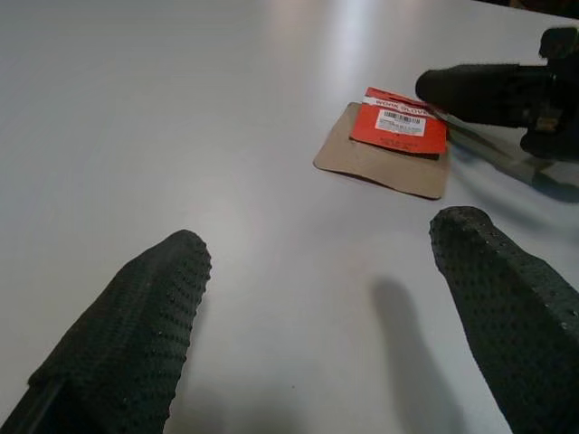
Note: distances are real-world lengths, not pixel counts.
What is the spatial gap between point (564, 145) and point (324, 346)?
0.497 feet

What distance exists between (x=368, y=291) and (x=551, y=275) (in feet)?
0.253

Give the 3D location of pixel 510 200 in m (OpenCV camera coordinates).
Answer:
(0.114, -0.008, 0.192)

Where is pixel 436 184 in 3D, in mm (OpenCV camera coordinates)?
(75, -16, 192)

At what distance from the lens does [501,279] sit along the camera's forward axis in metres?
0.072

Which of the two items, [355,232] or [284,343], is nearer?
[284,343]

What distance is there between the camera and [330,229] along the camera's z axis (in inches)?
6.44

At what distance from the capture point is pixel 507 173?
206 millimetres

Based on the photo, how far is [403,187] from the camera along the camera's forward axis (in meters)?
0.190

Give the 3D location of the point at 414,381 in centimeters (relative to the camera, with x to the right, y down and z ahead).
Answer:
(3.8, 5.2, 11.5)

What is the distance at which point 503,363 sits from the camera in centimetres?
7.0

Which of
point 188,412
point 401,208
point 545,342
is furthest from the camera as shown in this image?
point 401,208

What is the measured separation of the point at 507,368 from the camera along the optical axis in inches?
2.73

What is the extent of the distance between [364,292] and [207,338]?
5.9 centimetres

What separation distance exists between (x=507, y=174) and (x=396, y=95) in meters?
0.090

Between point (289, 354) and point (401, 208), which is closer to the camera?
point (289, 354)

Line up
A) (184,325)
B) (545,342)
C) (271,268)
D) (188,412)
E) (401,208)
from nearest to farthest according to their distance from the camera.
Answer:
1. (545,342)
2. (184,325)
3. (188,412)
4. (271,268)
5. (401,208)

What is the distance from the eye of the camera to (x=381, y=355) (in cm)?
12.1

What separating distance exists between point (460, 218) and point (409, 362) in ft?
0.182

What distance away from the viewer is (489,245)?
0.253 feet

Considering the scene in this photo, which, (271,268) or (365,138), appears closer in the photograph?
(271,268)

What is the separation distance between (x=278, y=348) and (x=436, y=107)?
18.5 cm

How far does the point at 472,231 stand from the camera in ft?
0.275
